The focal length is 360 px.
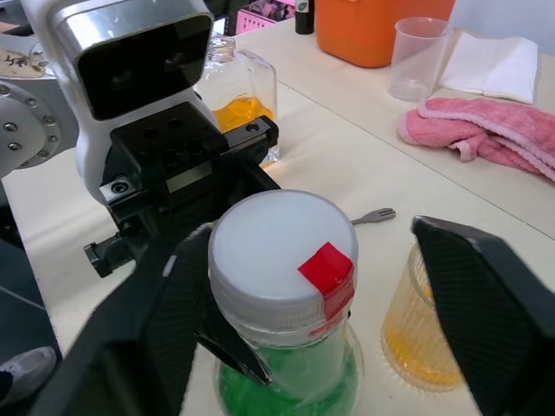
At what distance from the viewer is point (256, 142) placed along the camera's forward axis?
0.493 ft

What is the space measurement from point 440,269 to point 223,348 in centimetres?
6.3

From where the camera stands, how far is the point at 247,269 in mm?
83

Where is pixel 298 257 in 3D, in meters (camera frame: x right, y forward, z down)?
(0.005, 0.085, 0.012)

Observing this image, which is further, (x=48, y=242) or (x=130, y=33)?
(x=48, y=242)

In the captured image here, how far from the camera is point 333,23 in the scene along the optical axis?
0.56 meters

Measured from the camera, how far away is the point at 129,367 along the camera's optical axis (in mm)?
63

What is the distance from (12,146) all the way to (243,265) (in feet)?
0.57

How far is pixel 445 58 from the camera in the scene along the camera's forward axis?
0.58m

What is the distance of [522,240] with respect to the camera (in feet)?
1.07

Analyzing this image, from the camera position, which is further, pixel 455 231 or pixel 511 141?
pixel 511 141

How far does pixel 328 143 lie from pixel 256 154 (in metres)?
0.30

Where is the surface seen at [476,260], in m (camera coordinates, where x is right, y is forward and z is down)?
(0.041, 0.073, 0.011)

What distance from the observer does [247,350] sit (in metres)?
0.10

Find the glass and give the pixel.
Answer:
(421, 326)

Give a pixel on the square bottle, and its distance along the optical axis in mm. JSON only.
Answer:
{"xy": [239, 99], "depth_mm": 335}

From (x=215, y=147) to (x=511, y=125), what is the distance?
15.09 inches

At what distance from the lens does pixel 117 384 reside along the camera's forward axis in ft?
0.20

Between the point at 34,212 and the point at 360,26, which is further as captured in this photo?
the point at 360,26
